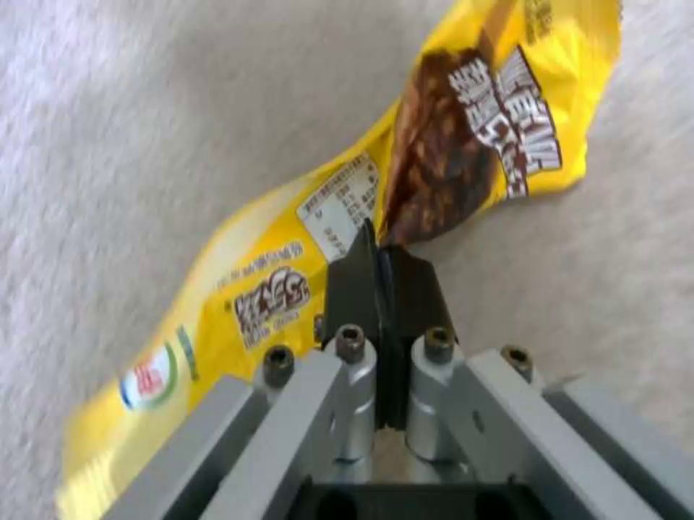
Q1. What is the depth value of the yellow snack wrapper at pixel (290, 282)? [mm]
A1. approx. 128 millimetres

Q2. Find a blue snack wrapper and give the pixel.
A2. not in view

